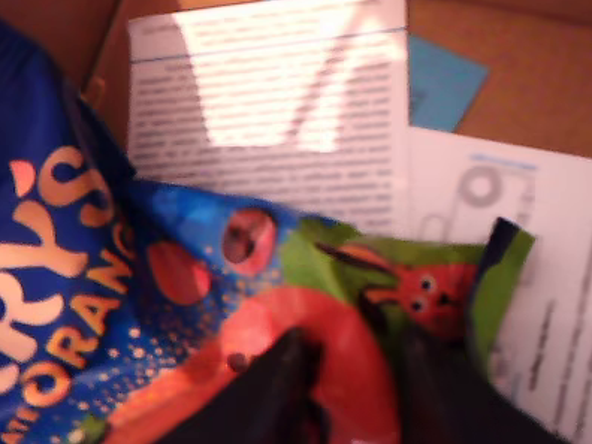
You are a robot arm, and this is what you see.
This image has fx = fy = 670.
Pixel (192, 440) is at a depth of 9.0 centimeters.
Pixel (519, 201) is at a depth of 14.4 centimeters.
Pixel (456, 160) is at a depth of 14.9 centimeters.
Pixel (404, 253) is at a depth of 13.3 centimeters.
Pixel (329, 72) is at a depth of 16.2 centimeters.
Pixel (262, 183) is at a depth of 16.3 centimeters.
